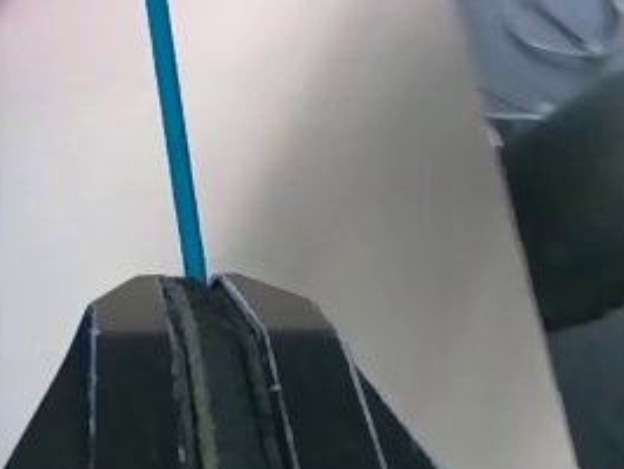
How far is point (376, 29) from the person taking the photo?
1.084 feet

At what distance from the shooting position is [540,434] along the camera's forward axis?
0.249 m

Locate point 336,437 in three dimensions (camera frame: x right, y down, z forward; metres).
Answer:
(0.002, 0.014, 0.065)

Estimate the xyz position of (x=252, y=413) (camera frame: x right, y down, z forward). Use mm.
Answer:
(-4, 13, 66)

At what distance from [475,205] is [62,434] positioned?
23.5 cm

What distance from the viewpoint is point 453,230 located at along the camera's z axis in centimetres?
28.2

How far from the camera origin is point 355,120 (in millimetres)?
305

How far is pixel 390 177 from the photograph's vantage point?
0.292 meters

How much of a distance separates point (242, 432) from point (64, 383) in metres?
0.015

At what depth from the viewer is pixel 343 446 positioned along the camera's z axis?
0.065 meters

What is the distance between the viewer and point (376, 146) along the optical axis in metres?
0.299

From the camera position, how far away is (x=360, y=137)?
0.988 ft

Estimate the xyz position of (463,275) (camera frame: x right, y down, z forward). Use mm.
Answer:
(42, 12, 274)

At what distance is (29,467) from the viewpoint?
0.060 metres
